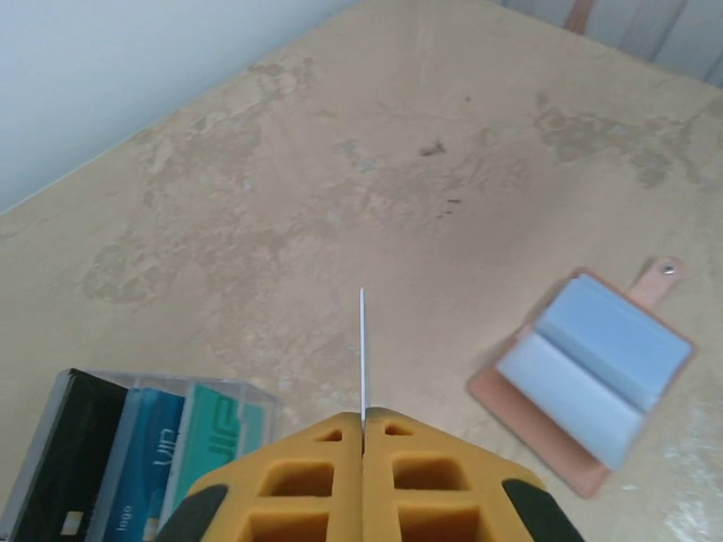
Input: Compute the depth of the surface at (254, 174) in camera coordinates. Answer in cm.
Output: approx. 45.5 centimetres
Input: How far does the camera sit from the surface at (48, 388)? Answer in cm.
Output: approx. 33.4 centimetres
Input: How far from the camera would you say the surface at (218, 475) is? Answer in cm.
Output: approx. 6.6 centimetres
